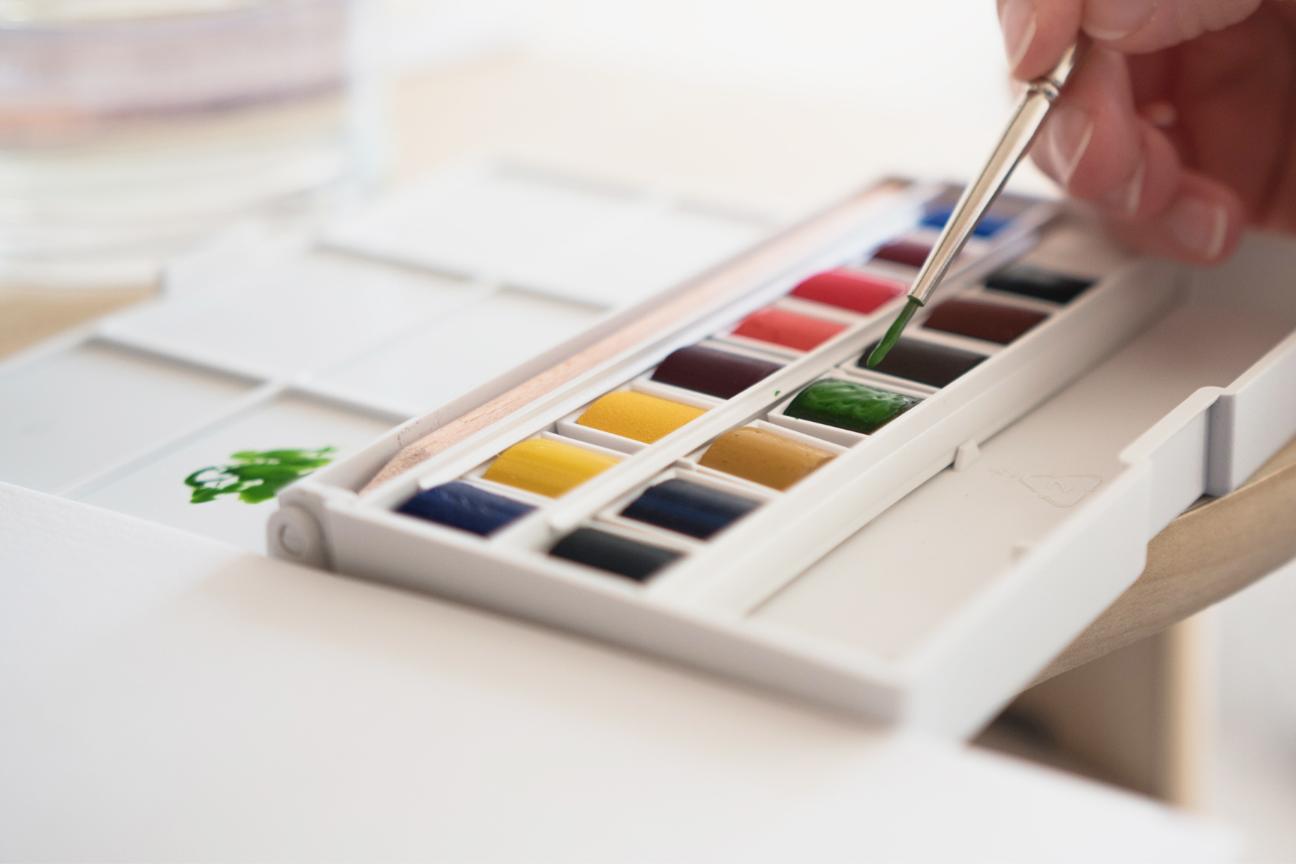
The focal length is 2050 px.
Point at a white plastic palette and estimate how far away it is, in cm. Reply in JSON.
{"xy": [916, 536], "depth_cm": 27.0}
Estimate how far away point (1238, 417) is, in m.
0.284
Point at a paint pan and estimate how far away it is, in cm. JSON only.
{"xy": [466, 508], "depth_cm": 26.0}
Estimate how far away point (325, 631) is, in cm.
25.3
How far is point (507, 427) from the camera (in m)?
0.279
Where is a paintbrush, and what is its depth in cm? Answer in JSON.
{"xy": [984, 189], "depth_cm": 30.5}
